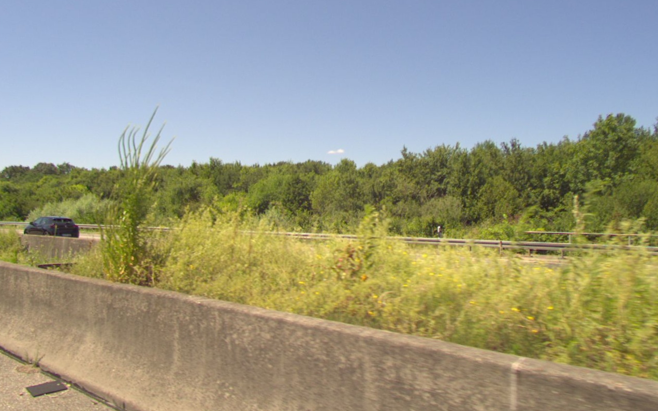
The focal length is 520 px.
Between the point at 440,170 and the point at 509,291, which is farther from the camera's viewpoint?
the point at 440,170

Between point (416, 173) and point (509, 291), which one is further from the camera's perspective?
point (416, 173)

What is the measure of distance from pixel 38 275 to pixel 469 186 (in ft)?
128

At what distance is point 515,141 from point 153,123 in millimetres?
51633

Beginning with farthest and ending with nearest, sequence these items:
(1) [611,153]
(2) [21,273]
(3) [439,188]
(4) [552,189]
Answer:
(4) [552,189] > (3) [439,188] > (1) [611,153] > (2) [21,273]

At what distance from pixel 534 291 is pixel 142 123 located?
3.28 metres

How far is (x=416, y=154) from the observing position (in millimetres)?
47608

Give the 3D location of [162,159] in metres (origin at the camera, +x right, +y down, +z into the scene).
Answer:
(-1.49, -0.40, 4.53)

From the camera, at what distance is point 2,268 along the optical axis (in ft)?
36.6

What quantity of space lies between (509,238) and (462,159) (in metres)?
21.3

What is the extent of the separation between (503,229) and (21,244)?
64.7 ft

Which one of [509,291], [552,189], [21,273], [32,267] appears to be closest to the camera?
[509,291]

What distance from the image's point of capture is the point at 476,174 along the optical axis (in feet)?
147

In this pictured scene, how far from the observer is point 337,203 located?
51859mm

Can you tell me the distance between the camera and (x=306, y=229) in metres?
35.2

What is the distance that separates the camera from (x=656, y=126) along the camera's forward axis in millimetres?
35148

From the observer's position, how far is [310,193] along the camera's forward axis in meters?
60.5

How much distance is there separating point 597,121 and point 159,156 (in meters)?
41.6

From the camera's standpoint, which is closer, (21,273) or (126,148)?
(126,148)

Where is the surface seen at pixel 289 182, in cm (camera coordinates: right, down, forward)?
(-483, -265, 6229)

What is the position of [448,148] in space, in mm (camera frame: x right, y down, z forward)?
(10962, -5133, 48524)

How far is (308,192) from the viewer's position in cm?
6201

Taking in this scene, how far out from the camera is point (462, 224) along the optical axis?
2840cm
